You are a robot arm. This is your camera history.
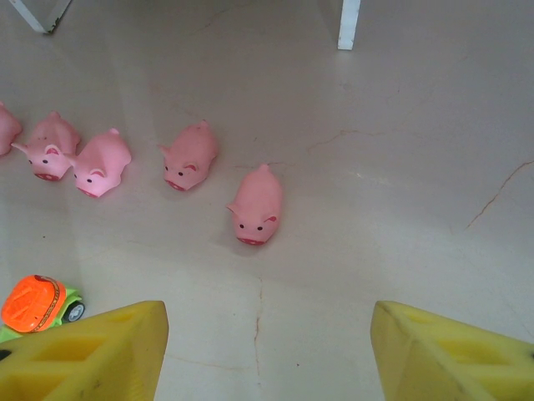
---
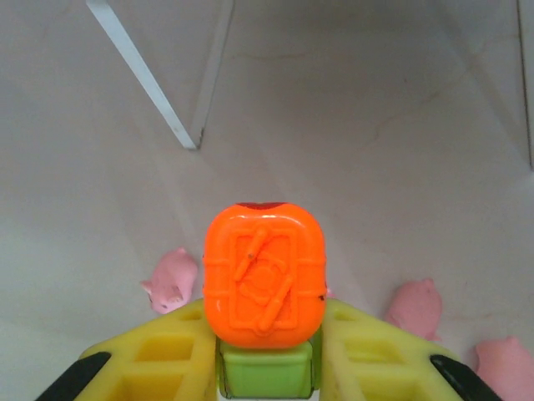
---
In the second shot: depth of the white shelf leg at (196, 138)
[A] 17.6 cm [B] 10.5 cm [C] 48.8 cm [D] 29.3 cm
D

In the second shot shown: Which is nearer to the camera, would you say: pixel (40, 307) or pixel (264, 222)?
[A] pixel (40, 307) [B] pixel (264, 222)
B

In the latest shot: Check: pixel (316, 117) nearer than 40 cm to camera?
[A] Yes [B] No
A

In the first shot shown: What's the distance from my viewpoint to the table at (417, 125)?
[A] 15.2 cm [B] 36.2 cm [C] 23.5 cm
C

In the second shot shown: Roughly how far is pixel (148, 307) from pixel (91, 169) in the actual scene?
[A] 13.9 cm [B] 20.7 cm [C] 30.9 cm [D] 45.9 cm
A

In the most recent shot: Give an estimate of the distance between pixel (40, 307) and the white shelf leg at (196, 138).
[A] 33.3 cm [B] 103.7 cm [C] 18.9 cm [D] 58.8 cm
C

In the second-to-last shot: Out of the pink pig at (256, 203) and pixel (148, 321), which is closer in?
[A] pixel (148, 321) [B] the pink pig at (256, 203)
A

